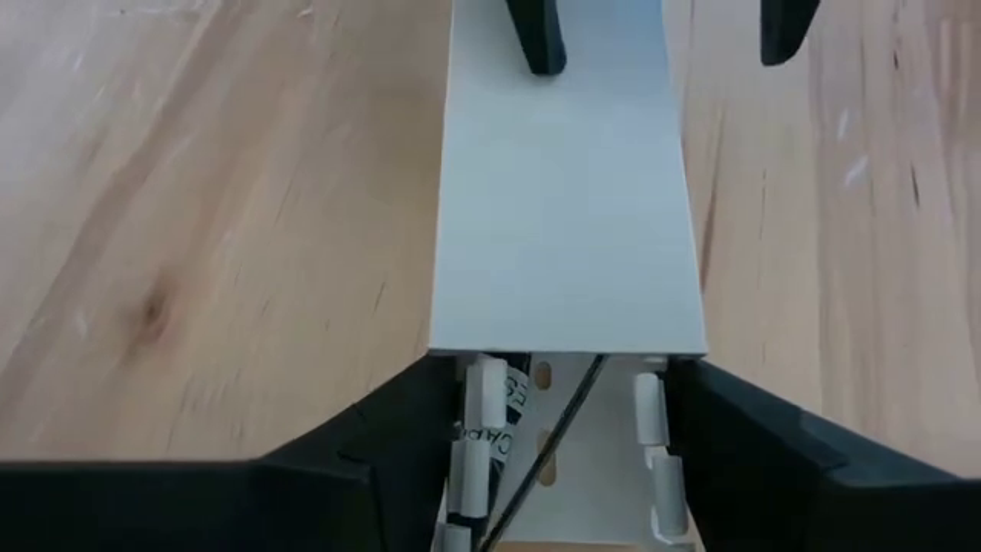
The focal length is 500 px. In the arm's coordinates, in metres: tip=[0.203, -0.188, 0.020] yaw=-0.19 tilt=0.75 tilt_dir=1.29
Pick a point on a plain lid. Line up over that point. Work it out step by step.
Plain lid: at (558, 200)
Where the gripper would land: (541, 367)
Error right in the picture: about 0.002 m
Error up in the picture: about 0.029 m
Picture right, in the arm's axes = (cos(yaw), sin(yaw)) = (cos(-0.19), sin(-0.19)) = (0.982, -0.189)
Picture up, in the arm's axes = (-sin(yaw), cos(yaw)) = (0.189, 0.982)
Move = error right * picture right + error up * picture up = 0.002 * (0.982, -0.189) + 0.029 * (0.189, 0.982) = (0.007, 0.028) m
New position = tip + move = (0.203, -0.188) + (0.007, 0.028) = (0.210, -0.160) m
Length of the move = sqrt(0.007^2 + 0.028^2) = 0.029 m
Already lined up (within 0.02 m)? 0.029 >= 0.02, so no
